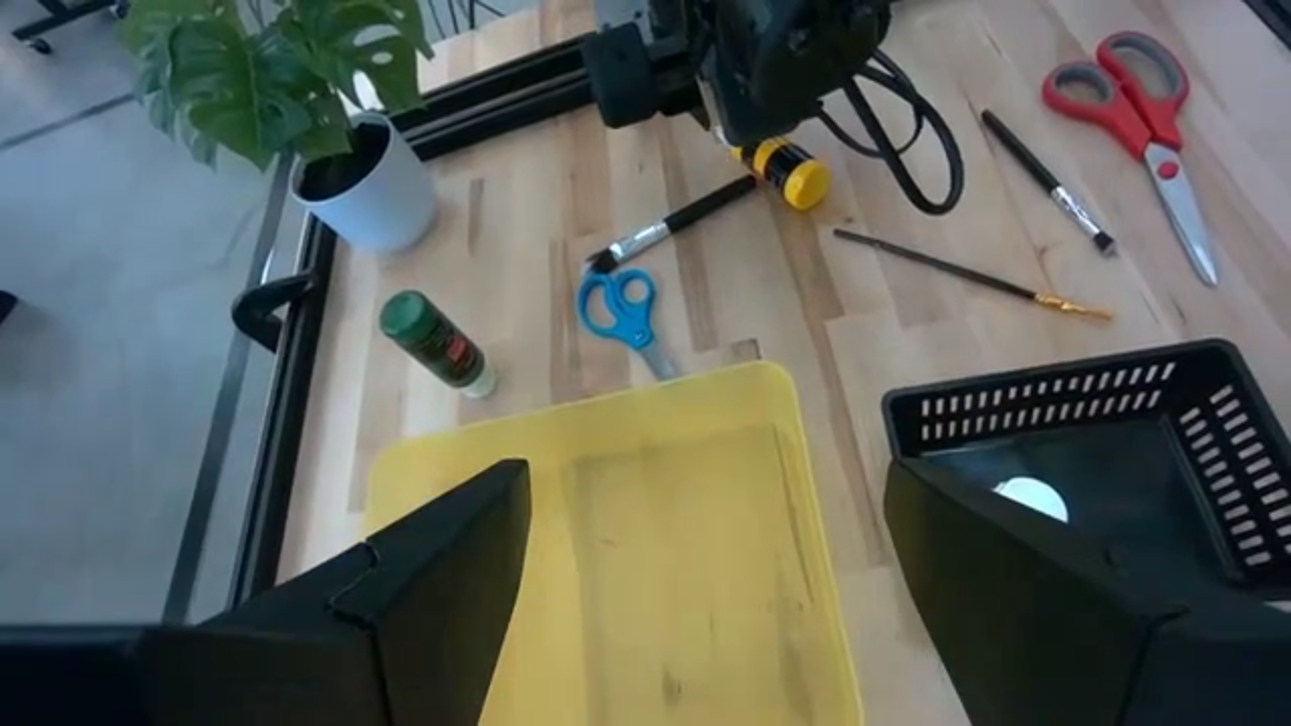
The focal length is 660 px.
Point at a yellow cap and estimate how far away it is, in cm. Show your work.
Pixel: (809, 178)
Edge pixels: (789, 202), (823, 168)
Size in pixels = sqrt((823 - 789)**2 + (202 - 168)**2) = 48 px
Real size ~ 3.2 cm
Depth = focal length * real size / size in pixels = 660 * 3.2 / 48 = 44.0 cm
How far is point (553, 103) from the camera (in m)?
0.584
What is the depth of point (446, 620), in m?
0.073
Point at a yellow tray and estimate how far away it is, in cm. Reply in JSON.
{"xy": [678, 622], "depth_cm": 36.1}
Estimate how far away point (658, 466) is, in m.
0.406
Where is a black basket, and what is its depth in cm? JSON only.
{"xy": [1150, 426], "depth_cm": 33.2}
